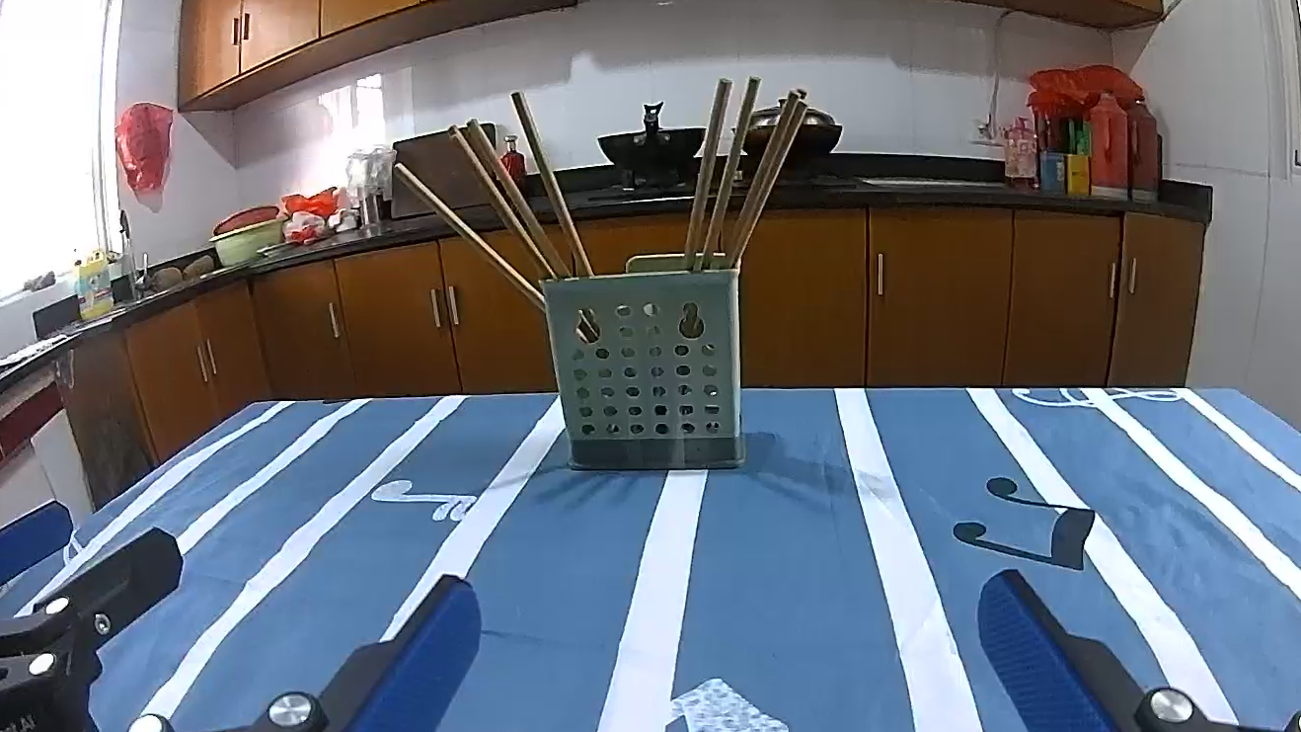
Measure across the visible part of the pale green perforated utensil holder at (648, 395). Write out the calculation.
True span ≈ 12.8 cm
Edges: (554, 366), (738, 359)
Span in pixels = √((738 - 554)² + (366 - 359)²) = 184 px
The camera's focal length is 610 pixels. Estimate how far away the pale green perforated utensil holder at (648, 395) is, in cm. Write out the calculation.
Depth = focal length · true span / span in pixels = 610 · 12.8 / 184 = 42.4 cm
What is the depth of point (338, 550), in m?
0.337
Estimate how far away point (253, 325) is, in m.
1.491
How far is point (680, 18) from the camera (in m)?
1.728
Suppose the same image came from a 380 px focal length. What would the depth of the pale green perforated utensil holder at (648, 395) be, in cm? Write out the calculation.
Depth = focal length · true span / span in pixels = 380 · 12.8 / 184 = 26.4 cm
